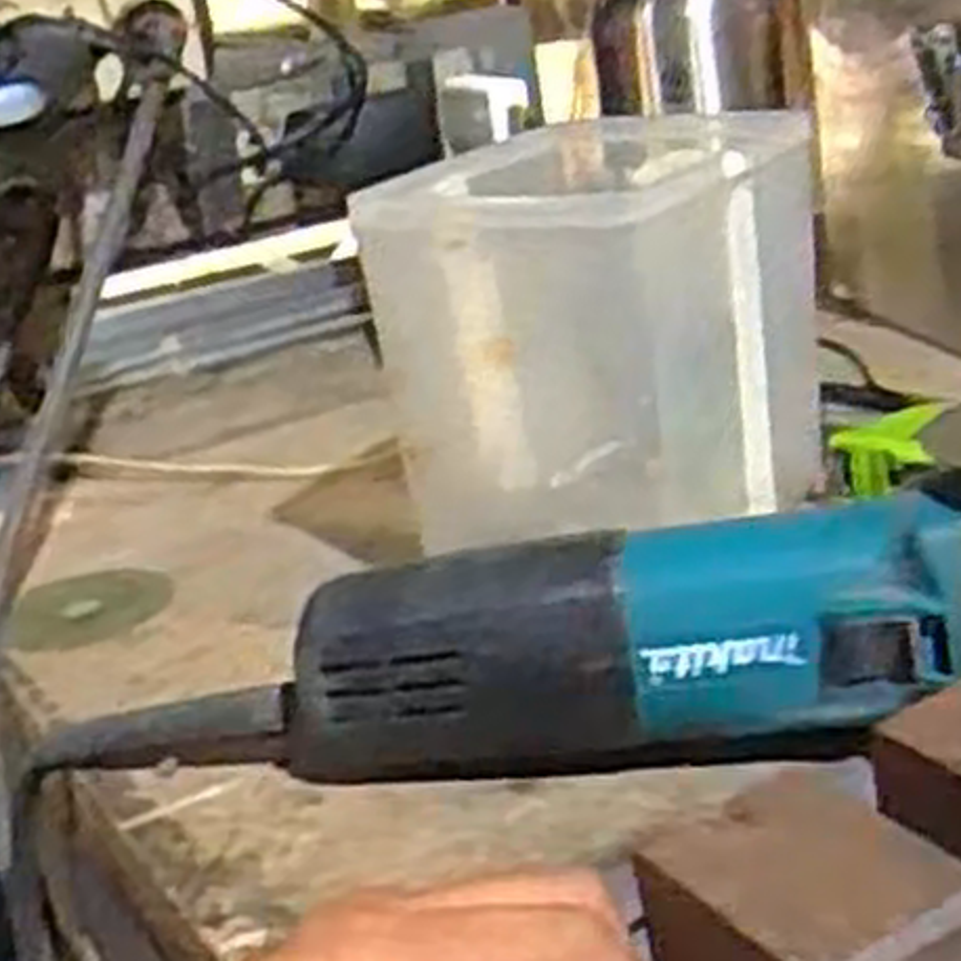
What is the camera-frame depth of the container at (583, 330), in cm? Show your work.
Edge pixels: (374, 325), (817, 325)
Physical span across the line of sight ≈ 17.1 cm
Span in the image = 817 − 374 = 443 px
Focal length ≈ 1630 px
Distance from the camera = focal length × physical span / span in the image = 1630 × 17.1 / 443 = 62.9 cm
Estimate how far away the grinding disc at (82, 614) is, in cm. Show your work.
Edge pixels: (10, 628), (175, 587)
Physical span across the line of sight ≈ 6.7 cm
Span in the image = √((175 − 10)² + (628 − 587)²) = 170 px
Distance from the camera = focal length × physical span / span in the image = 1630 × 6.7 / 170 = 64.2 cm
